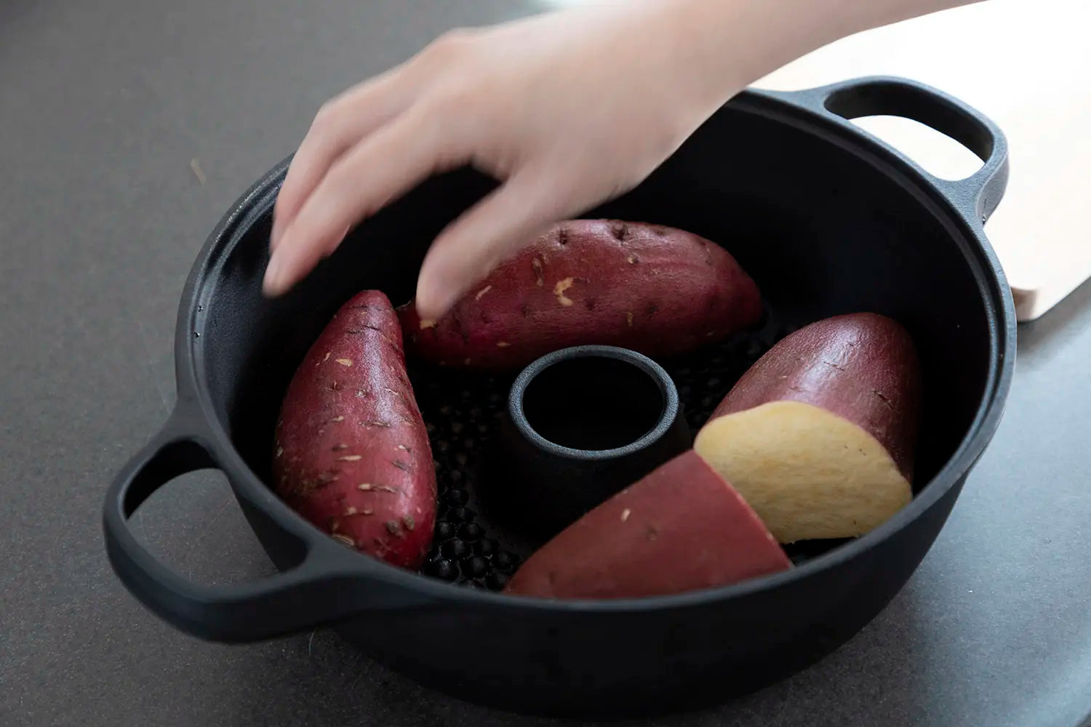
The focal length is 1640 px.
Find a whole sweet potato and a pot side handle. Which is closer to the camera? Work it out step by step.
Whole sweet potato: pixel (593, 299), depth ≈ 55.9 cm
Pot side handle: pixel (236, 604), depth ≈ 40.0 cm
Compare the depths: 40.0 < 55.9
Closer: pot side handle
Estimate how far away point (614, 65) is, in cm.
46.5
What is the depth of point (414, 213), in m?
0.58
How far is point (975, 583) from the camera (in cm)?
52.2
